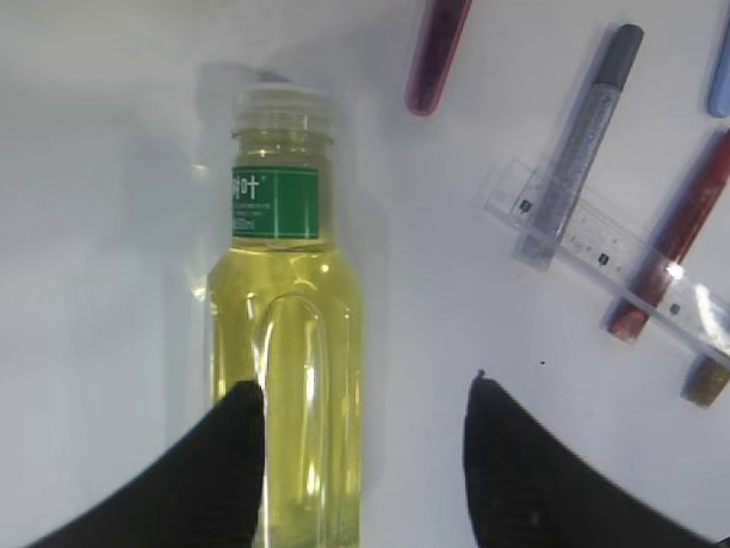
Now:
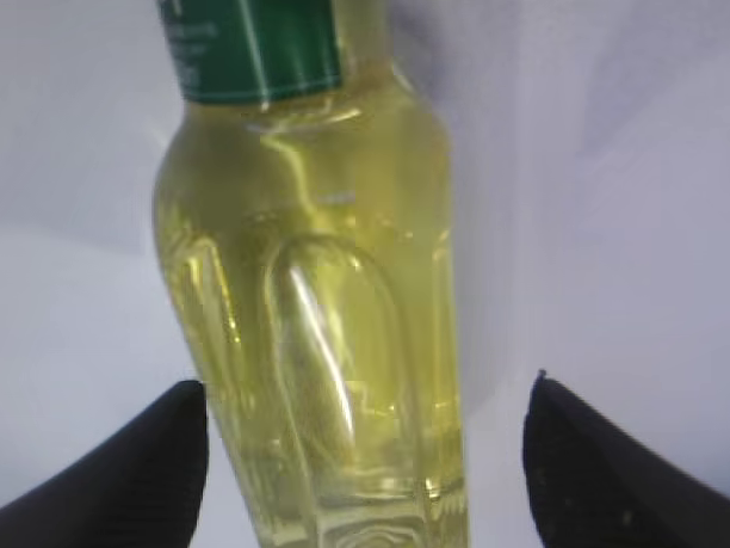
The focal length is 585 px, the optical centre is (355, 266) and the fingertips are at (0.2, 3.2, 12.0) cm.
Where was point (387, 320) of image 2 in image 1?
[323, 361]
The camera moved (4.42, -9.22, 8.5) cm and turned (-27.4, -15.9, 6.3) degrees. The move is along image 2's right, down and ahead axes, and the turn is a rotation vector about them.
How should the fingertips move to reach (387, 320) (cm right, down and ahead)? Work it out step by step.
Match in image 1: (323, 361)
Lens distortion: small
With the camera's turn undone = (323, 361) rotated by (27.4, 15.9, -6.3) degrees = (488, 65)
Shift in y = 65 - 320 = -255 px
Pixels from centre = 65 - 266 = -201 px
Depth = (focal length * move down - pixels from centre * move ahead) / shift = (585 * (-9.22) - (-201) * 8.5) / (-255) = (-5393.7 - (-1708.5)) / (-255) = -3685.2 / (-255) = 14.5 cm
Right of the camera = (x - centre x) * depth / focal length = (387 - 355) * 14.5 / 585 = 0.8 cm
Down from the camera = (y - centre y) * depth / focal length = (320 - 266) * 14.5 / 585 = 1.3 cm
Offset = (right, down, depth) - fingertips = (0.8, 1.3, 14.5) - (0.2, 3.2, 12.0) = (0.6, -1.9, 2.5) cm
Would the fingertips close on that exact spot? no
